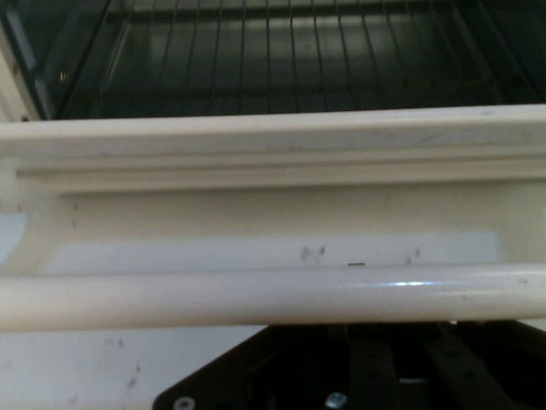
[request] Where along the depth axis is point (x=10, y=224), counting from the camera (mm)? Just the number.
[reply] 418
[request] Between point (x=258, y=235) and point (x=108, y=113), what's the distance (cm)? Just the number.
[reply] 20.4
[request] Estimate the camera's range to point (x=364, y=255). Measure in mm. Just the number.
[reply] 388
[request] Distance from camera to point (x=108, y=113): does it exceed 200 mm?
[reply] Yes
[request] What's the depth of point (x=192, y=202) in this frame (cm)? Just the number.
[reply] 43.4
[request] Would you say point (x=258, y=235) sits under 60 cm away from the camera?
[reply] Yes
